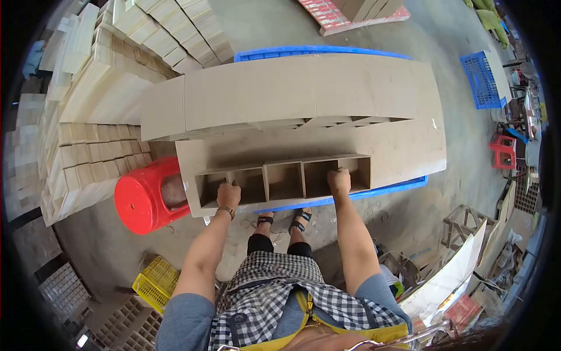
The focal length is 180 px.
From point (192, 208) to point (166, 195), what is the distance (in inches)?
23.85

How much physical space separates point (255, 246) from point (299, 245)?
21.6 cm

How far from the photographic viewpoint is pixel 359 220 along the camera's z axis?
0.382 m

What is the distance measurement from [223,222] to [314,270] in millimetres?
397

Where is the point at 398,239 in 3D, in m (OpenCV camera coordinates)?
(0.987, 0.562, 1.166)

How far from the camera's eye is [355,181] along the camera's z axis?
0.614 m

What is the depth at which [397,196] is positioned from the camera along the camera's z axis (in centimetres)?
109.1

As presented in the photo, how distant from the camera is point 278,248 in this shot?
1127mm

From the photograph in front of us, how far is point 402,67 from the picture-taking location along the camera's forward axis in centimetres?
54.2

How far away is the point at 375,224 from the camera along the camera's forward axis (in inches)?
44.48

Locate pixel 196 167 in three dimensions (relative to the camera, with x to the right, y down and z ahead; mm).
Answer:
(-305, -14, 621)

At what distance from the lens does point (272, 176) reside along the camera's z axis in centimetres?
60.0

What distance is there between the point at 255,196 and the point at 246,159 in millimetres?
298

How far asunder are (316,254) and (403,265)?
0.780 m

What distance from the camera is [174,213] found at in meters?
0.805

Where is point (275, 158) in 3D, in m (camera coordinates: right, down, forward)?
(-0.011, -0.043, 0.610)

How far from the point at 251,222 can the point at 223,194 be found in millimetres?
680

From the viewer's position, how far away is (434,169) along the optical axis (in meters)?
0.617
